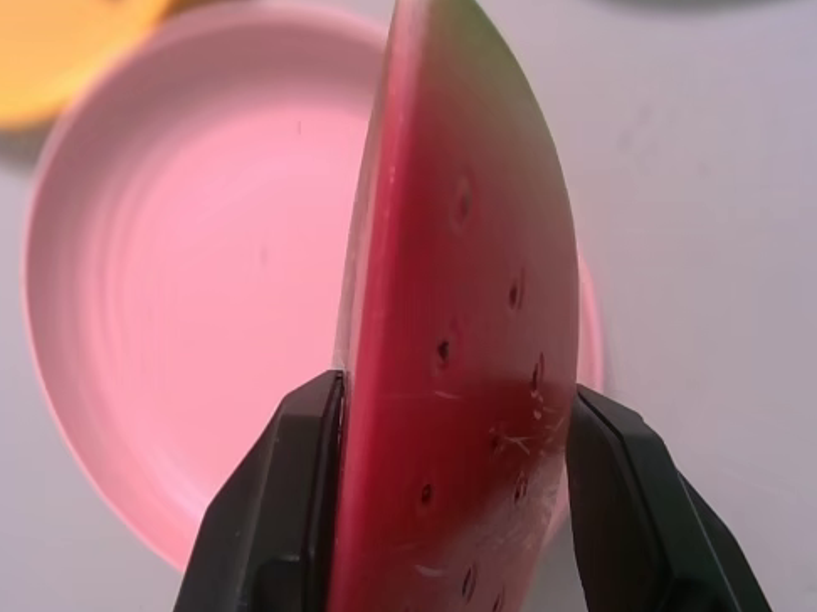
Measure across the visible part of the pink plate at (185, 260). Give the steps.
True span ≈ 18.7 cm
Endpoints: (140, 537), (227, 6)
Span in pixels = √((227 − 140)² + (537 − 6)²) = 538 px
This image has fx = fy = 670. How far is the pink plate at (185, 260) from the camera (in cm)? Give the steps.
Depth = focal length × true span ÷ span in pixels = 670 × 18.7 ÷ 538 = 23.3 cm
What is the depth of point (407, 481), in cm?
8.3
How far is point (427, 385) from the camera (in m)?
0.082
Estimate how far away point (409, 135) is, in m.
0.071
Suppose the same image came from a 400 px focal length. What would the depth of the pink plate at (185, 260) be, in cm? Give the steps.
Depth = focal length × true span ÷ span in pixels = 400 × 18.7 ÷ 538 = 13.9 cm
